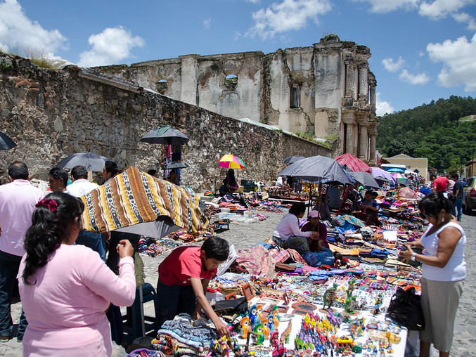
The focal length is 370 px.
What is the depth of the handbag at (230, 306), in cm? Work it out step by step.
Opposite edges: (213, 309), (247, 303)
Actual size ≈ 35.2 cm
Size in pixels = sqrt((247 - 213)^2 + (309 - 303)^2) = 35 px
Depth = focal length * actual size / size in pixels = 370 * 35.2 / 35 = 372.1 cm
